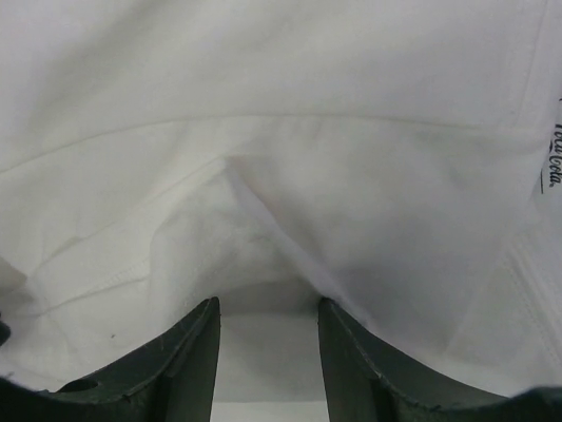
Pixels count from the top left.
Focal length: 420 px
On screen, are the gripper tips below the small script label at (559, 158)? Yes.
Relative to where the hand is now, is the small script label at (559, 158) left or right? Right.
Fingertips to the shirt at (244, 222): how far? 3.3 cm.
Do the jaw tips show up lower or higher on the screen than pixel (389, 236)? Lower.
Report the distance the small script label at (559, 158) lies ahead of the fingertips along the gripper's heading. 1.1 cm.
